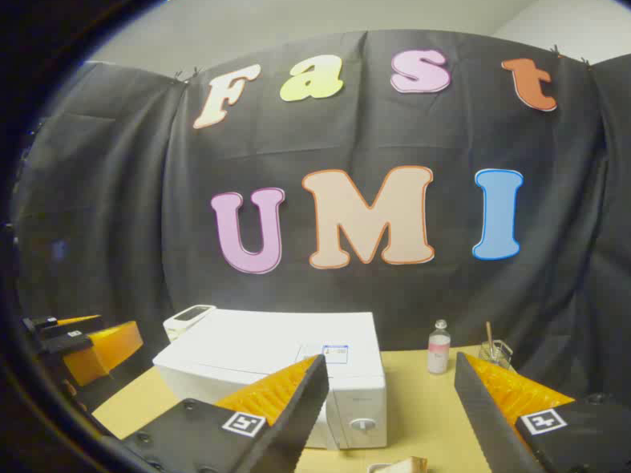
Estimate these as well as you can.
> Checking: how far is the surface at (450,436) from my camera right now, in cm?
32.5 cm
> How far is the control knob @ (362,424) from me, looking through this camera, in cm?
30.7 cm
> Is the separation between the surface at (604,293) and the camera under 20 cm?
No
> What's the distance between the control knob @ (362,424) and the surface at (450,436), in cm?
23.8 cm
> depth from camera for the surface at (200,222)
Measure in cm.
84.2 cm
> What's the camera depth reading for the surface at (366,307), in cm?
73.3 cm
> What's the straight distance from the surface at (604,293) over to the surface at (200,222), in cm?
139.5 cm
